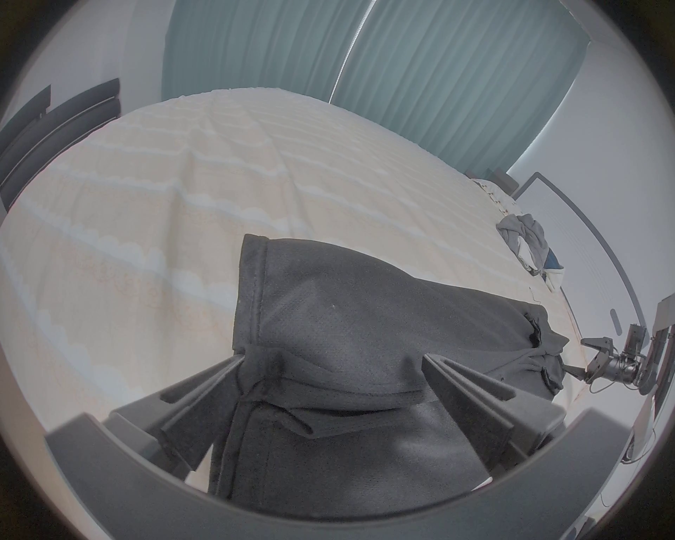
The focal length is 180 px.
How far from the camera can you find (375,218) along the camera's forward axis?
0.686 feet

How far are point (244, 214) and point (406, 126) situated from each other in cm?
160.1

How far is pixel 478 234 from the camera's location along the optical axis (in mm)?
360

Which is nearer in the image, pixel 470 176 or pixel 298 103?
pixel 298 103

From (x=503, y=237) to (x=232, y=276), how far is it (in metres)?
0.77

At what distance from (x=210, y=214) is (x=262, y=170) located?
88mm

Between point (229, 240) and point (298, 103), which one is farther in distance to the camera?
point (298, 103)

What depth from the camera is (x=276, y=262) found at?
111mm

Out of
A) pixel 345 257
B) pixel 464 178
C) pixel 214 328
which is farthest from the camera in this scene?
pixel 464 178

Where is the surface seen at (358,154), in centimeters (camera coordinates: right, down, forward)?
(4.4, -23.8, 33.5)

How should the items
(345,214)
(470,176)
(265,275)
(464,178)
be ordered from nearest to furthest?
(265,275) < (345,214) < (464,178) < (470,176)

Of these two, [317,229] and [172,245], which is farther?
[317,229]

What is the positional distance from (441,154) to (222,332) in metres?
1.85

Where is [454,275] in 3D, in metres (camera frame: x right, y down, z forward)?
(0.150, 0.007, 0.209)

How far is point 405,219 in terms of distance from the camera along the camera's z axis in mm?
239

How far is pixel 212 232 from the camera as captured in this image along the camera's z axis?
0.12 metres

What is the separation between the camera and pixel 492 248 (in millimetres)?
355

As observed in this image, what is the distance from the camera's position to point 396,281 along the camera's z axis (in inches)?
5.26

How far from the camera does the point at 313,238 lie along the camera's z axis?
152 mm

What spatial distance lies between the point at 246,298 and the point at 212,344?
0.03 metres

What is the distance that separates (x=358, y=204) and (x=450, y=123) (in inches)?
64.20

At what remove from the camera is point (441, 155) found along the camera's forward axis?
1289 mm

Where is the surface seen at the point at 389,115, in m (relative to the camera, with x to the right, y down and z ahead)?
(0.398, -1.178, 1.099)
